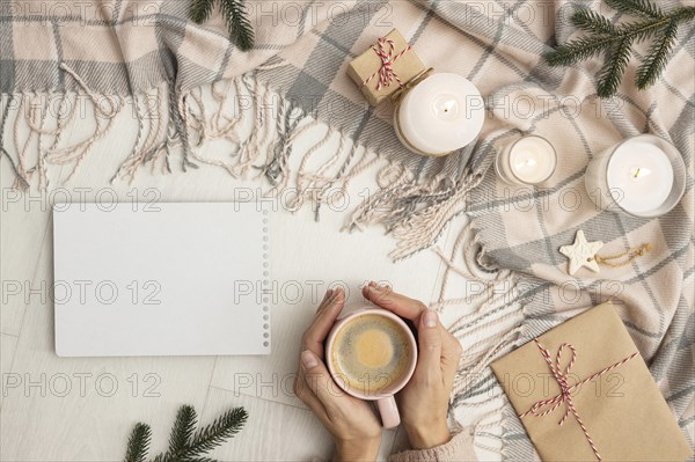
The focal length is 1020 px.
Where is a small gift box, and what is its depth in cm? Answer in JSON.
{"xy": [385, 67], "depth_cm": 90.5}
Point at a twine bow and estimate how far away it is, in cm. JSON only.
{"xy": [386, 63], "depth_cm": 90.3}
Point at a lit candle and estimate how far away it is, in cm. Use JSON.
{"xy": [637, 176], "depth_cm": 92.7}
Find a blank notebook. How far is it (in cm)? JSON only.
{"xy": [160, 279], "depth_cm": 91.5}
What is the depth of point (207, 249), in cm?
92.0
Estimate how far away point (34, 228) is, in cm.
91.6
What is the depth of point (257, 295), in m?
0.927
